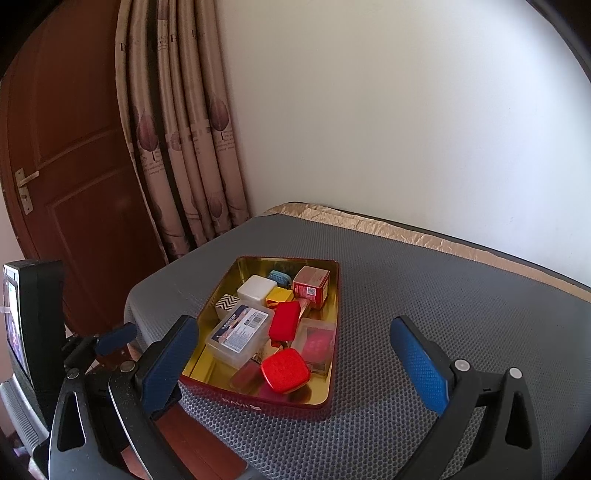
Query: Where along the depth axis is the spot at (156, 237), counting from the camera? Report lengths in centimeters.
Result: 78.7
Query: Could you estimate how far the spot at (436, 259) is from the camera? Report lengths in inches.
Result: 16.7
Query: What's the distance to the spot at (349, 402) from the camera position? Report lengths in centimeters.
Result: 21.9
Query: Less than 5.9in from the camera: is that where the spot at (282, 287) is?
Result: No
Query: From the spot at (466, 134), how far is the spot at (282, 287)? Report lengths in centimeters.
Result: 53.0
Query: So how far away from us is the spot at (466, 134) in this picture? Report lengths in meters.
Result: 0.356
